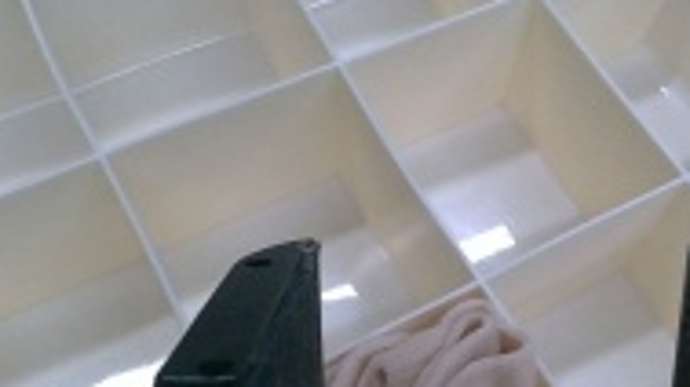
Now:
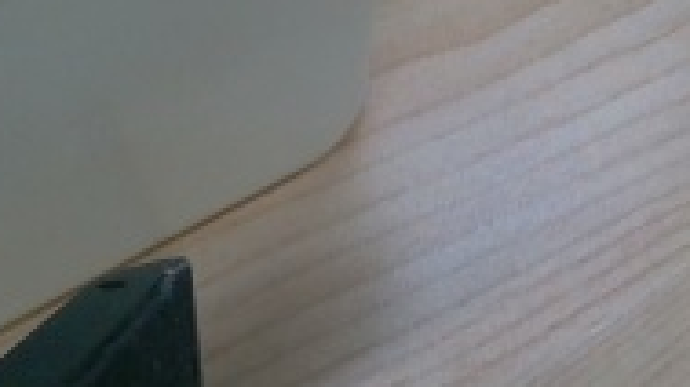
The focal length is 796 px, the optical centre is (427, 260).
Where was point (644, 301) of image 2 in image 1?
out of view
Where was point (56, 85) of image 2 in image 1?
out of view
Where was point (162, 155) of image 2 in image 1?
out of view
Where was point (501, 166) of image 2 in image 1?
out of view
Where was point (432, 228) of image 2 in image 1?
out of view
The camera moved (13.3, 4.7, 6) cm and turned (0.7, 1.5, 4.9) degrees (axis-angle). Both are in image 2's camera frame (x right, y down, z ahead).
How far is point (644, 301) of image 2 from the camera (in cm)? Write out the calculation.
Match in image 1: out of view, so can't triangulate
Depth by eye: about 15.4 cm
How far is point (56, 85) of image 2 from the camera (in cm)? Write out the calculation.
Match in image 1: out of view, so can't triangulate
Depth by eye: about 9.8 cm
